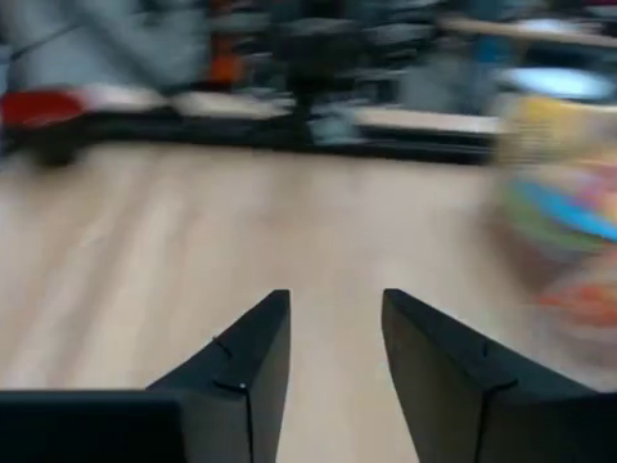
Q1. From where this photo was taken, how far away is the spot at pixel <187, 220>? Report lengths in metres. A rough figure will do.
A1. 0.42 metres from the camera.

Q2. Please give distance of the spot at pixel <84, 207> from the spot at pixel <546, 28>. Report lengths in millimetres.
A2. About 2256 millimetres apart.

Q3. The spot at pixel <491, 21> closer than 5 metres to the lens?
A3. yep

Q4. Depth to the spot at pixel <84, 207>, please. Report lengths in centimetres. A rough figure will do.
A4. It's 42 centimetres away.

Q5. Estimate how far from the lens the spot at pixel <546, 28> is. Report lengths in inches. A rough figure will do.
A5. 78 inches from the camera.

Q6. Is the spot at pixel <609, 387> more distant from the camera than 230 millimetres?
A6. yep

